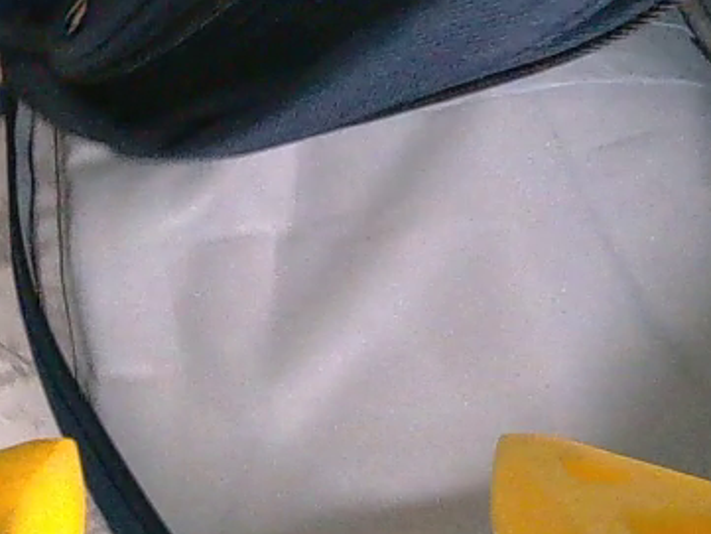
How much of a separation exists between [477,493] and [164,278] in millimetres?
127

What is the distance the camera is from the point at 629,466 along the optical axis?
84 millimetres

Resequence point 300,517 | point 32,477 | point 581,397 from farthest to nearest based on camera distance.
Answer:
point 581,397 → point 300,517 → point 32,477

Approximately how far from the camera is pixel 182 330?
0.871ft

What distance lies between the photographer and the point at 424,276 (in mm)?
277

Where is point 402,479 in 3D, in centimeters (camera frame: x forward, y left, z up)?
(25.8, -1.4, -6.8)

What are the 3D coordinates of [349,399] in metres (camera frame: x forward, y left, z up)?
(0.262, 0.003, -0.043)

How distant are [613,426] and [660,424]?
19 mm

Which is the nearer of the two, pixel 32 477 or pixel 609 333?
pixel 32 477

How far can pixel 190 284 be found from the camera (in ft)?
0.888

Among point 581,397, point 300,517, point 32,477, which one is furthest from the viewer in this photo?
point 581,397

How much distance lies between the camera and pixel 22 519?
74 mm

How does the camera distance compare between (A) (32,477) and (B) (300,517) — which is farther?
(B) (300,517)

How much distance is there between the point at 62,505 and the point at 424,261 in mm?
203

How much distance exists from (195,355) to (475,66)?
0.582 feet

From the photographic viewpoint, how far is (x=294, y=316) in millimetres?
269

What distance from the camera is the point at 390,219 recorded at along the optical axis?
283 mm

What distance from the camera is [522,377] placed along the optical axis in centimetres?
27.3

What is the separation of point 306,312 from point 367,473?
2.22 inches

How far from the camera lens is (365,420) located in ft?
0.857

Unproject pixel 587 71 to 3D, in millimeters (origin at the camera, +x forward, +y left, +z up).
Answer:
(318, -95, 80)

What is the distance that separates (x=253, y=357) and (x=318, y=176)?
2.82 inches

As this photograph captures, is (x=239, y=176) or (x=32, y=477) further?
(x=239, y=176)
